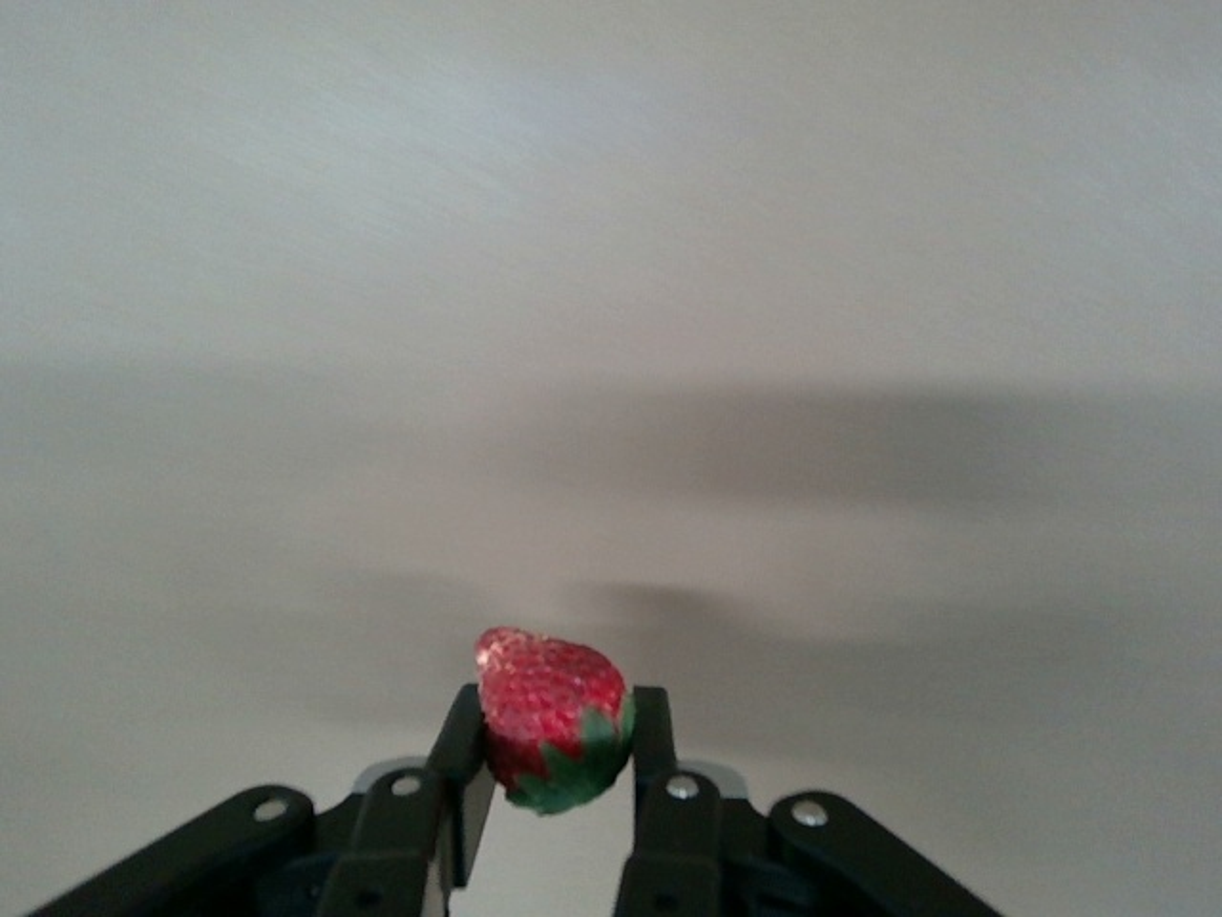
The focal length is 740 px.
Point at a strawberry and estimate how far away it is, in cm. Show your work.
Position in the image: (554, 696)
Endpoints: (550, 638), (566, 809)
Span in the image = √((566 − 550)² + (809 − 638)²) = 172 px
True span ≈ 3.1 cm
Distance from the camera = focal length × true span ÷ span in the image = 740 × 3.1 ÷ 172 = 13.3 cm
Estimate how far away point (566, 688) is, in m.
0.14
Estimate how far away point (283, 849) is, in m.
0.10
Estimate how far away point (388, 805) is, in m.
0.11
